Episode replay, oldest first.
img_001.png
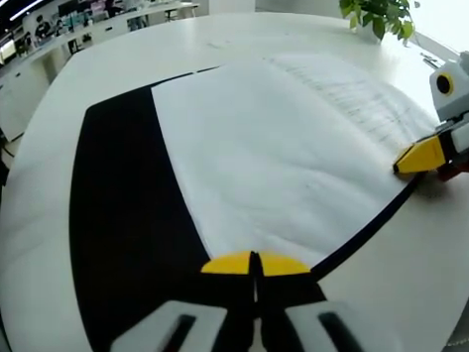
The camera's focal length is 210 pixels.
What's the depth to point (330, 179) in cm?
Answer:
15.7 centimeters.
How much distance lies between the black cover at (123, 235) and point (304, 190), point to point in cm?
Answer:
14.1 centimeters.
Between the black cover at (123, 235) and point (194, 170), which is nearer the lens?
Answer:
The black cover at (123, 235).
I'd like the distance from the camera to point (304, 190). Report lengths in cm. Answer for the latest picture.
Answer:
15.3 centimeters.
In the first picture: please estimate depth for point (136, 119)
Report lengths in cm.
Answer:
22.6 centimeters.
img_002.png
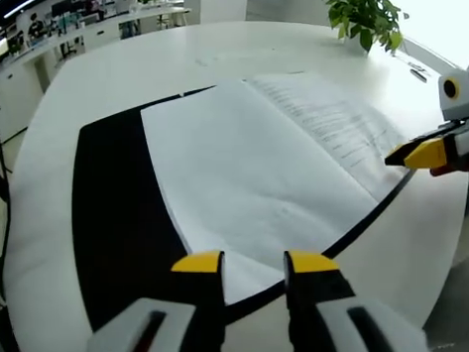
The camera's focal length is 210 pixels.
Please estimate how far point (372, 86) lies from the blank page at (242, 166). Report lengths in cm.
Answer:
44.4 centimeters.
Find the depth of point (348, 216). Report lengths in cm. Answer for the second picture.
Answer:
17.9 centimeters.
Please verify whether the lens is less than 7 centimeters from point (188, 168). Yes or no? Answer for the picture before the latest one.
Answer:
No.
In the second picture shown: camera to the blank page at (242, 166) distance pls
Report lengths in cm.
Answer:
22.1 centimeters.
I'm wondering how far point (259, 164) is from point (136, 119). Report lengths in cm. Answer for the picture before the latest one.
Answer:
16.0 centimeters.
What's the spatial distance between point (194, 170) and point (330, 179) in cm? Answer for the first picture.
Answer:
11.2 centimeters.
